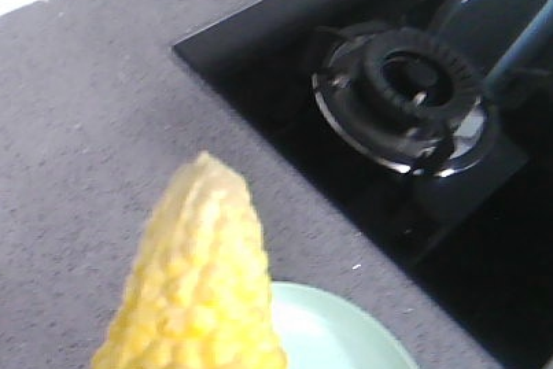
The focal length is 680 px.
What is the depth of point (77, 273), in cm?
47.5
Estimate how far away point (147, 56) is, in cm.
59.0
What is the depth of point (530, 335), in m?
0.521
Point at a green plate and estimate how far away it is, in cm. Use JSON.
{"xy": [345, 355], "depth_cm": 47.4}
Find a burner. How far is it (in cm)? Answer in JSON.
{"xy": [397, 92], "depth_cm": 58.5}
